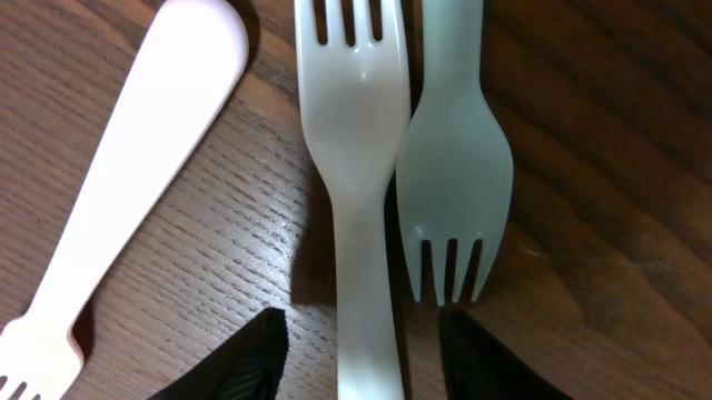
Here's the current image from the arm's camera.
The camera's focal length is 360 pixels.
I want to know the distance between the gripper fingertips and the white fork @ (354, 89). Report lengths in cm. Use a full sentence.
The white fork @ (354, 89) is located 6.1 centimeters from the end effector's fingertips.
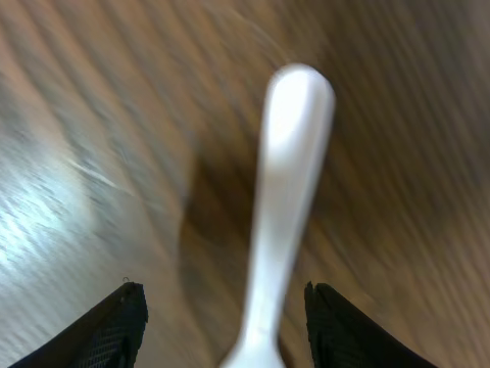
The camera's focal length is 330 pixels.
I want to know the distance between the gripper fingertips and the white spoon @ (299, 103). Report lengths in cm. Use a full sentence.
The white spoon @ (299, 103) is located 7.3 centimeters from the end effector's fingertips.
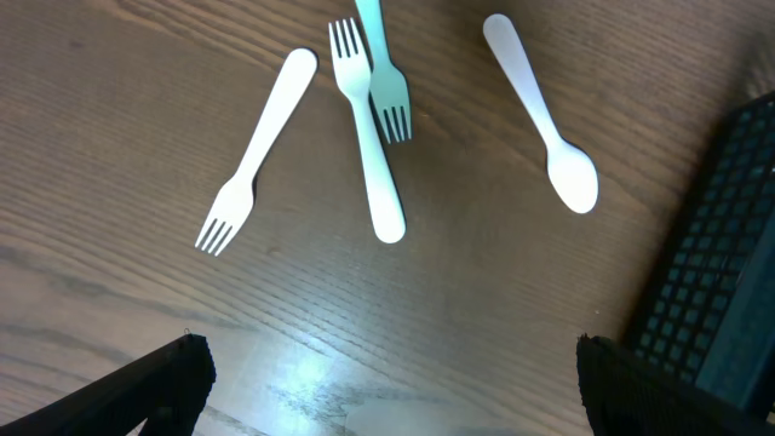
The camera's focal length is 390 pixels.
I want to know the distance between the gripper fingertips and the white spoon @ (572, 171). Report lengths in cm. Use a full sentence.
The white spoon @ (572, 171) is located 24.2 centimeters from the end effector's fingertips.
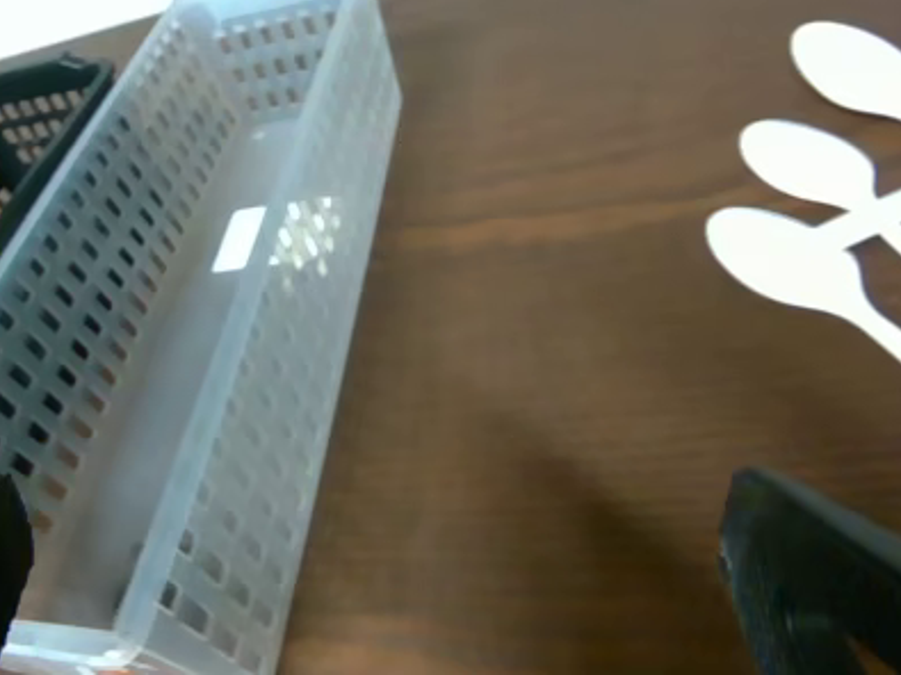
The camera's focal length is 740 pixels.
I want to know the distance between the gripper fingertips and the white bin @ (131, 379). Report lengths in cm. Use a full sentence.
The white bin @ (131, 379) is located 26.9 centimeters from the end effector's fingertips.
